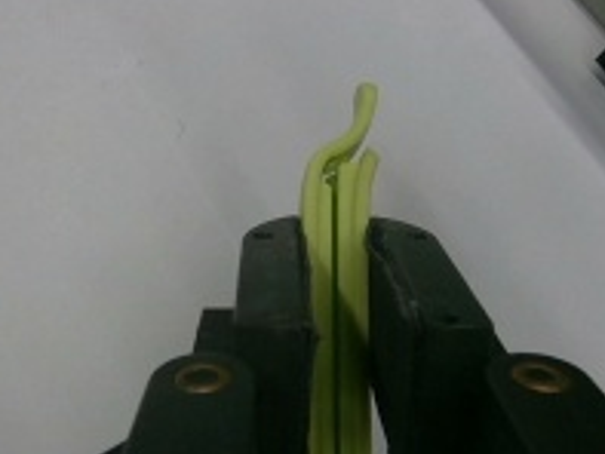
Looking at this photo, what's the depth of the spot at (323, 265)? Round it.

roughly 0.09 m

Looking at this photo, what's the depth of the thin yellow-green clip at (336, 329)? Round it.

roughly 0.09 m

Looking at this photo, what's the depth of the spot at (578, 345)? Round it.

roughly 0.14 m

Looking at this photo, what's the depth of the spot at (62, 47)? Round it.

roughly 0.15 m

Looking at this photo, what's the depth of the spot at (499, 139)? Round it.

roughly 0.16 m

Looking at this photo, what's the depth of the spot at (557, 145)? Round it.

roughly 0.16 m

